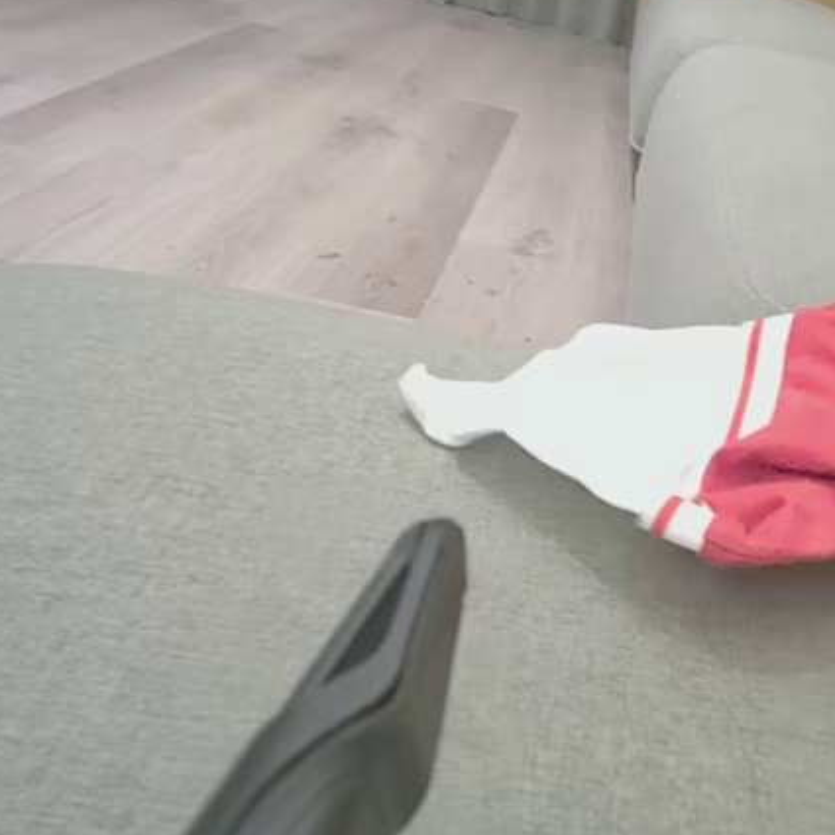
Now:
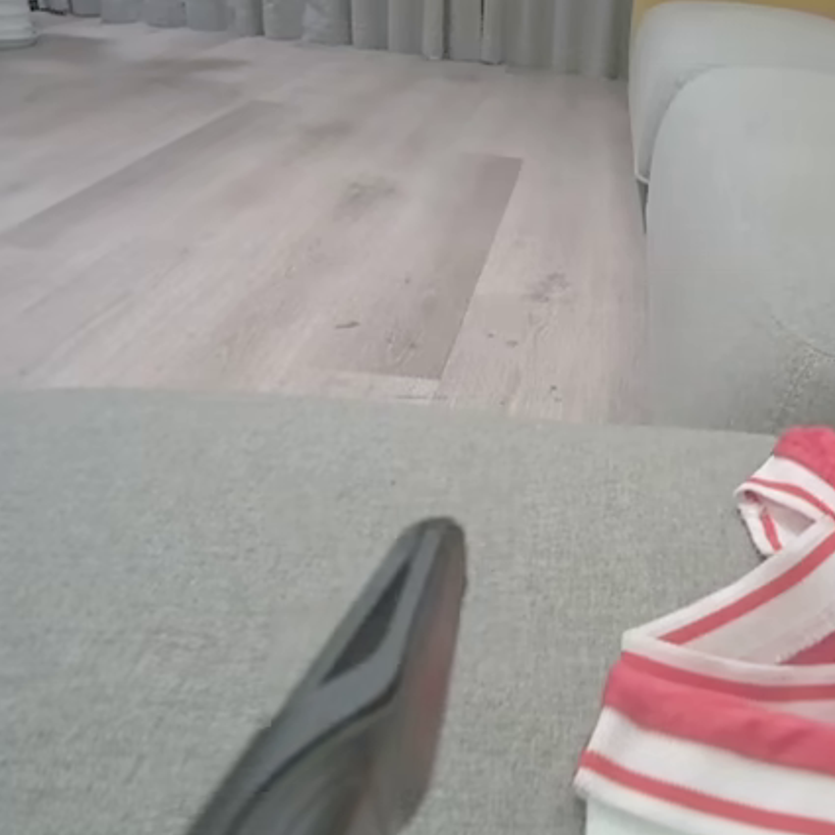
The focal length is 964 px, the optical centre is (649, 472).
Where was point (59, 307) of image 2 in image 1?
[39, 205]
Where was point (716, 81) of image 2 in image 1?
[718, 58]
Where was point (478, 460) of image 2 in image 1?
[465, 368]
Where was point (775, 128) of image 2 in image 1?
[771, 108]
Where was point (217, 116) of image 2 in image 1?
[213, 34]
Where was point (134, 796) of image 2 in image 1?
[137, 611]
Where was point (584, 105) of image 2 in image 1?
[585, 66]
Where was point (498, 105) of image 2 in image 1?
[498, 57]
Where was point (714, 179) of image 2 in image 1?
[707, 150]
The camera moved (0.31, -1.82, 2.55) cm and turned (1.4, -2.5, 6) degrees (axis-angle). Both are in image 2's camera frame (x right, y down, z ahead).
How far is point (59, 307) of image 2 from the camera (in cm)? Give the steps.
In image 1: (39, 205)
Lens distortion: too large to triangulate
Depth by eye: about 123.1 cm
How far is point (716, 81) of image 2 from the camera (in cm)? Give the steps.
In image 1: (718, 58)
Lens distortion: small
Corrected for the turn = (718, 58) rotated by (-1.4, 2.5, -6) degrees = (717, 77)
Parallax in y = 77 - 81 = -4 px, too small to triangulate
Depth by eye: about 133.6 cm
